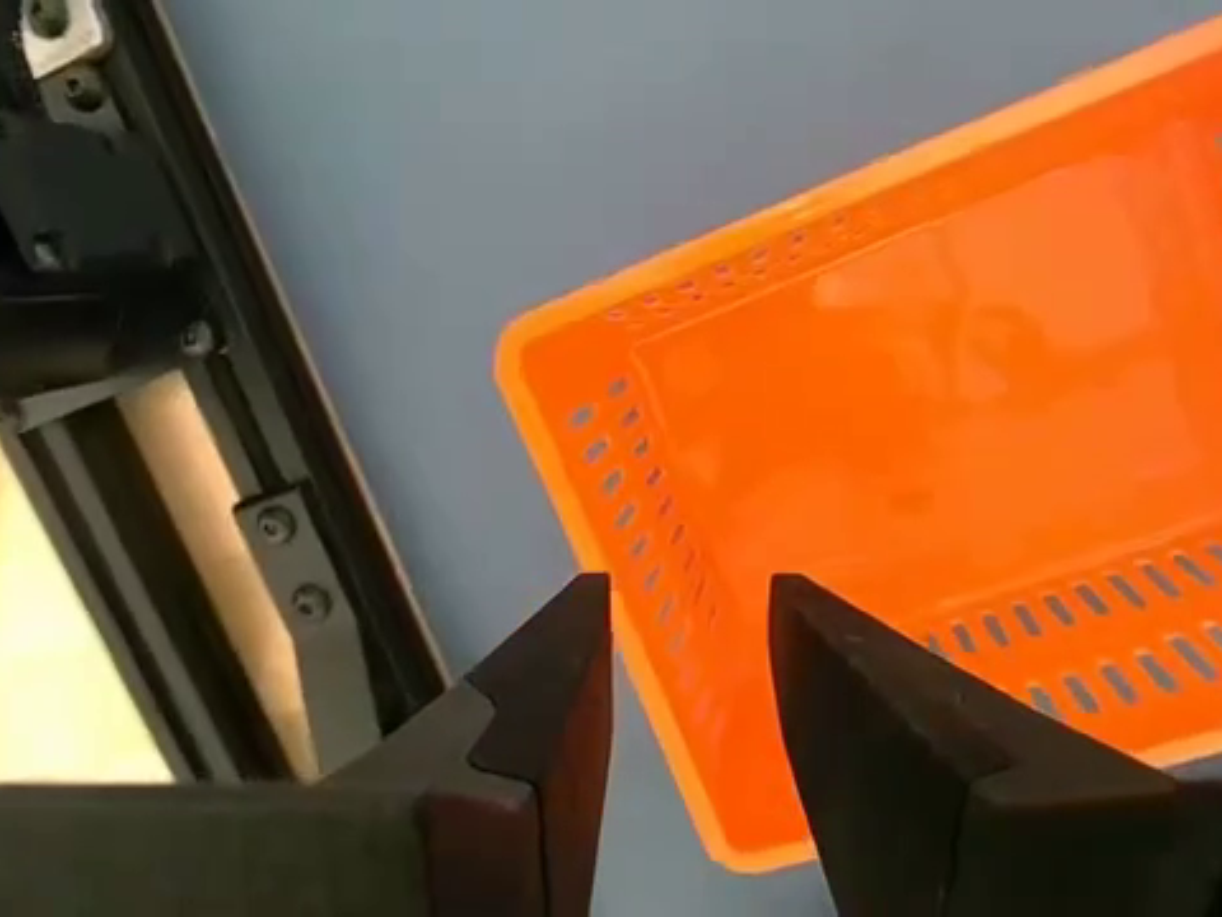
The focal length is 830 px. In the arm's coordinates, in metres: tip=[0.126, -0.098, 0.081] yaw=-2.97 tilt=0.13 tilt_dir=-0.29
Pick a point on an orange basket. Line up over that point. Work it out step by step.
Orange basket: pixel (1006, 390)
Going straight down, the gripper lands at: (698, 435)
Offset right in the image: about 0.069 m
Offset up in the image: about 0.012 m
Image right, in the arm's axes = (cos(yaw), sin(yaw)) = (cos(-2.97), sin(-2.97)) = (-0.985, -0.171)
Image up, in the arm's axes = (-sin(yaw), cos(yaw)) = (0.171, -0.985)
Move = offset right * image right + offset up * image up = 0.069 * (-0.985, -0.171) + 0.012 * (0.171, -0.985) = (-0.066, -0.024) m
Goal = tip + move = (0.126, -0.098) + (-0.066, -0.024) = (0.060, -0.122) m
Distance to move = sqrt((-0.066)^2 + (-0.024)^2) = 0.070 m
Lined up to begin with (within 0.02 m)? 0.070 >= 0.02, so no
